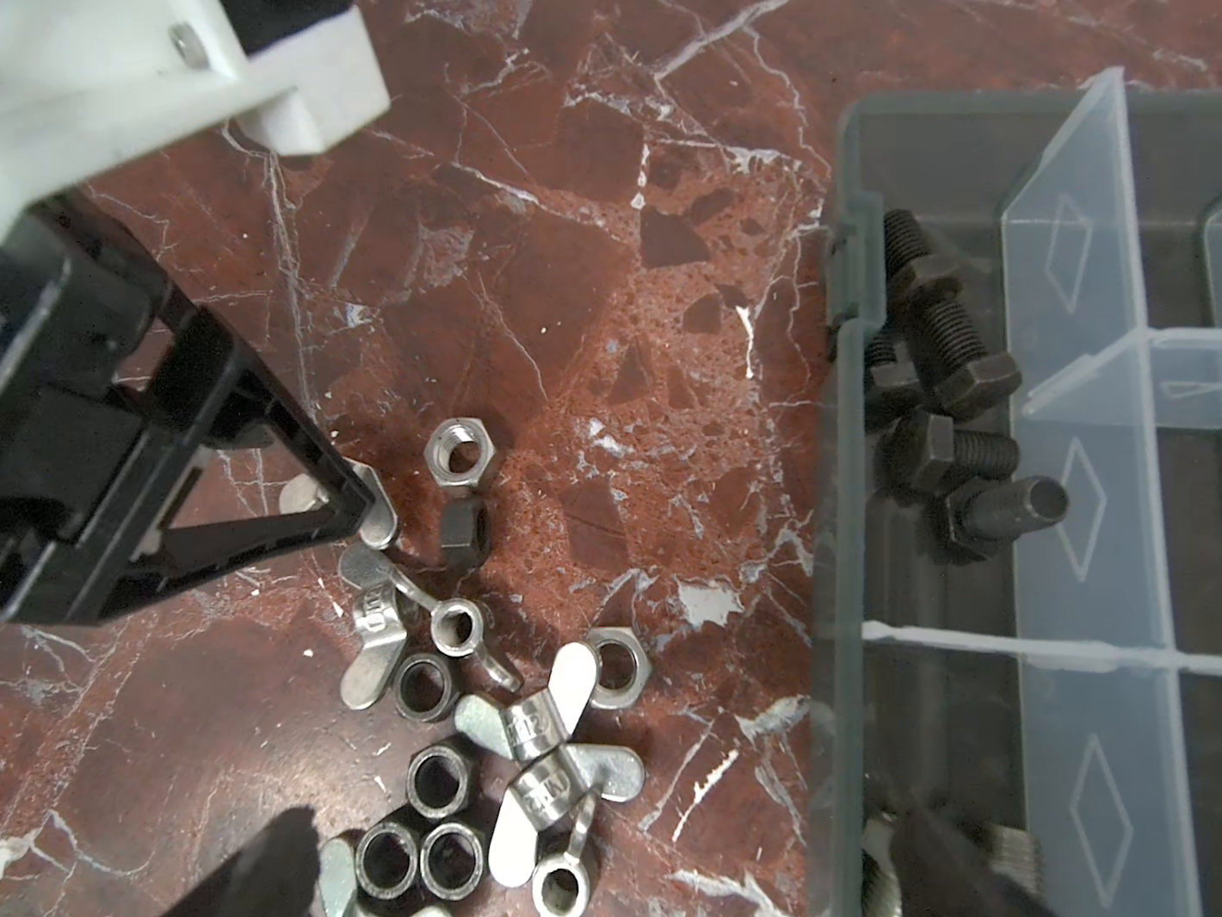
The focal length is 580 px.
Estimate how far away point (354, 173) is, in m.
0.250
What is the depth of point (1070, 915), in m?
0.149
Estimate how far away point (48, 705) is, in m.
0.216
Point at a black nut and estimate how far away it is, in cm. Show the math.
Location: (462, 527)
Edge pixels: (465, 497), (465, 571)
Size in pixels = 571 - 497 = 74 px
True size ≈ 2.3 cm
Depth = focal length * true size / size in pixels = 580 * 2.3 / 74 = 18.0 cm
